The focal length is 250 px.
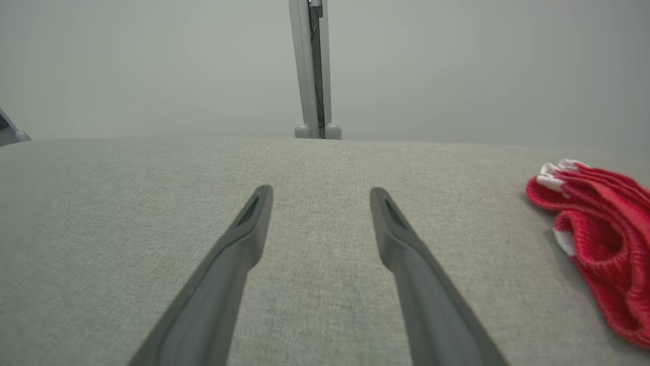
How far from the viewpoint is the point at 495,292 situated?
145mm

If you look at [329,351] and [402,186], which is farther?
[402,186]

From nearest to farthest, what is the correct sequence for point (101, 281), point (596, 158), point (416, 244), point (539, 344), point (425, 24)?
1. point (416, 244)
2. point (539, 344)
3. point (101, 281)
4. point (596, 158)
5. point (425, 24)

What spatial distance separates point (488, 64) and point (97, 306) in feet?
2.13

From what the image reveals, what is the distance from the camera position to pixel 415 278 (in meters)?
0.07

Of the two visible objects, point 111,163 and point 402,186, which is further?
point 111,163

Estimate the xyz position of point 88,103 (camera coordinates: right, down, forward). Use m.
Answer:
(-0.650, -0.212, 0.661)

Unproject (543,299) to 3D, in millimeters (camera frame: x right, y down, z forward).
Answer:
(130, 71, 140)

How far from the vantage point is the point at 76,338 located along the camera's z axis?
0.14 m

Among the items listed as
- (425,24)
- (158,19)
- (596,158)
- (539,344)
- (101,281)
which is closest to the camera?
(539,344)

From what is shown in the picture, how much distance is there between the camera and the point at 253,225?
8.3 centimetres

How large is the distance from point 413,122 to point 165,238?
53.7 cm

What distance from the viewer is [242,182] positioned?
0.25 meters

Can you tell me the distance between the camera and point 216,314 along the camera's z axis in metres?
0.06

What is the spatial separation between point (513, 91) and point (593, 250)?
47.7 cm

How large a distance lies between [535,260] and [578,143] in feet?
1.92

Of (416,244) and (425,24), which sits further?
(425,24)

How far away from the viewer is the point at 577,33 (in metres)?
0.42

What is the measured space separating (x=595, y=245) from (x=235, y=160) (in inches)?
12.26

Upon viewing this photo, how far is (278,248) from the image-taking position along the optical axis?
0.18 meters

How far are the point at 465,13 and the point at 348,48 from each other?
221mm

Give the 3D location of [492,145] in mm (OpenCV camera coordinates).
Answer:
(210, -43, 304)

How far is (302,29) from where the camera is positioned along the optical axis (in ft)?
1.64
